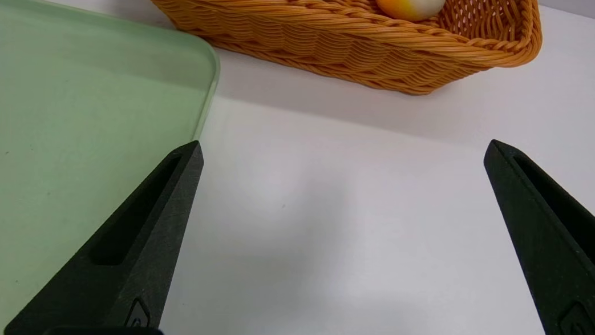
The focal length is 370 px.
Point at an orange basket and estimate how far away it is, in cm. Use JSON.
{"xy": [225, 1], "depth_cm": 21.7}
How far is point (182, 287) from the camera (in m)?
0.221
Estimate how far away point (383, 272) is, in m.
0.246
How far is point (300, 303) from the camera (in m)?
0.229
